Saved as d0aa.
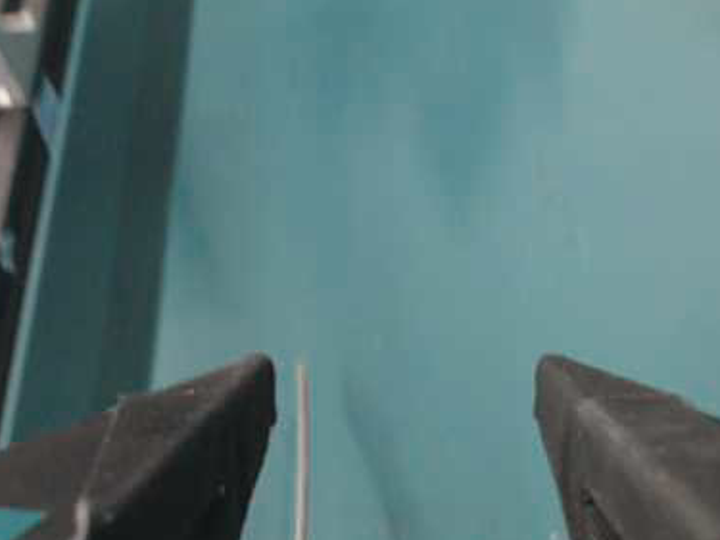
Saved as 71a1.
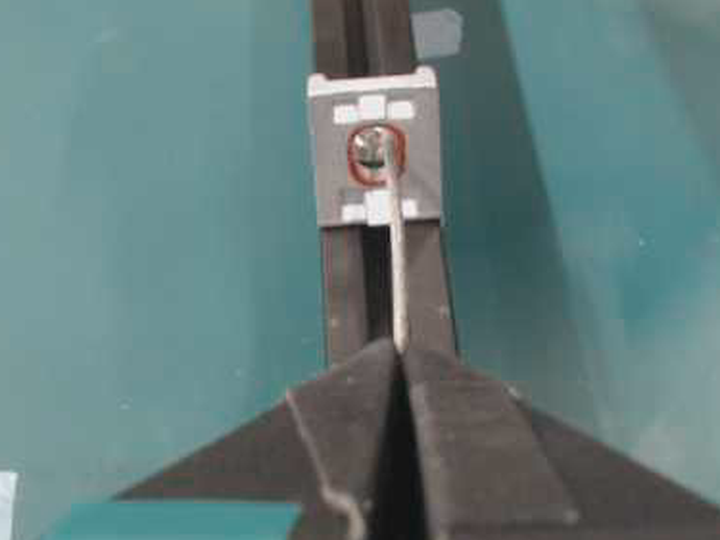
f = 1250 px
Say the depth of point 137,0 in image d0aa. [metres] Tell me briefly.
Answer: It's about 0.391m away.
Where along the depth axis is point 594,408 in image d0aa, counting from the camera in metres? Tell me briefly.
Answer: Somewhere near 0.119m.
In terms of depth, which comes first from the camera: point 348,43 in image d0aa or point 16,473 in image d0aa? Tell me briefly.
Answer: Point 16,473 in image d0aa, I think.
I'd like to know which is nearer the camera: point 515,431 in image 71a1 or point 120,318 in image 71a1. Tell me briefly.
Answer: Point 515,431 in image 71a1, by the look of it.
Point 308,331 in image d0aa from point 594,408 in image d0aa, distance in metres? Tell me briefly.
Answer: That's roughly 0.198m.
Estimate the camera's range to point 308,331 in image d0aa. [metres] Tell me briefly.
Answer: Depth: 0.314m.
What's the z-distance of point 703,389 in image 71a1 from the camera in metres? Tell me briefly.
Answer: Around 0.224m.
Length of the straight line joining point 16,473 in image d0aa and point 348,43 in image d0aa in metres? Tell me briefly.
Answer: They're about 0.291m apart.
